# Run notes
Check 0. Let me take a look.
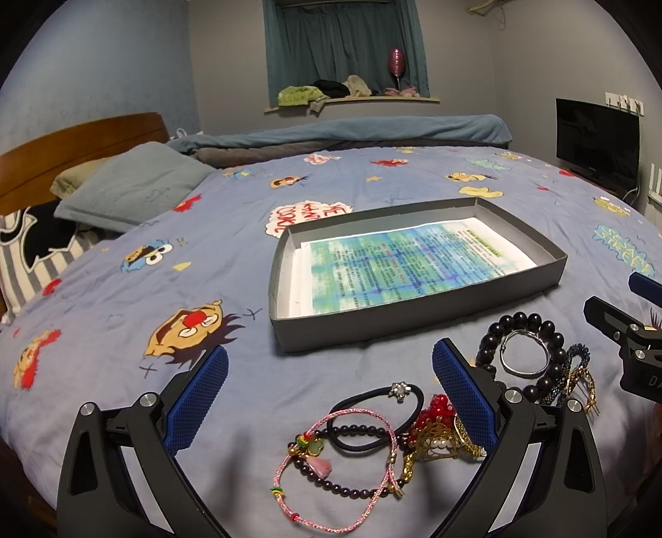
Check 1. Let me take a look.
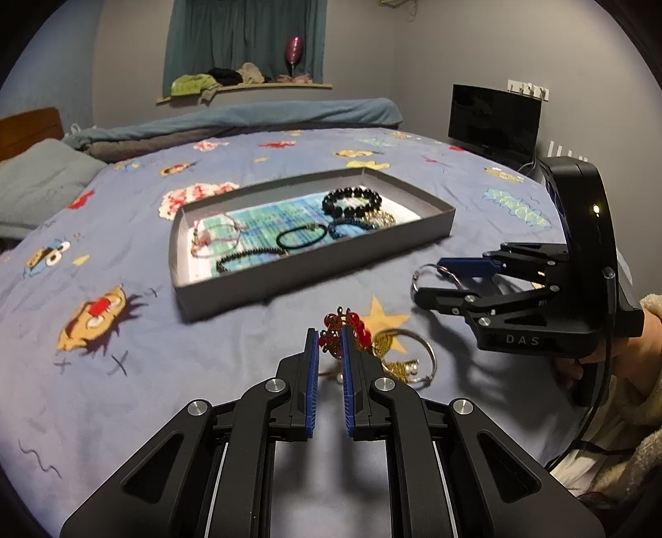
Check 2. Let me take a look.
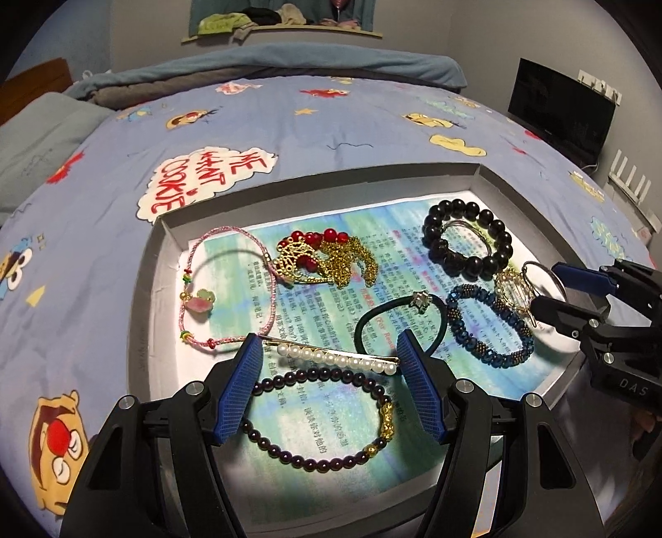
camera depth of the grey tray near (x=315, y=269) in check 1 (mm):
205
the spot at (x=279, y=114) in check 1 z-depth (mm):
1043
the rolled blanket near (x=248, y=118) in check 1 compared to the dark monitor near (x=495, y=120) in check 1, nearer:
rolled blanket
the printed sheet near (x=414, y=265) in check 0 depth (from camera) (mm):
273
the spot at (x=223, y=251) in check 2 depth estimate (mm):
164
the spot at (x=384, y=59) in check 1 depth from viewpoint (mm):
1909
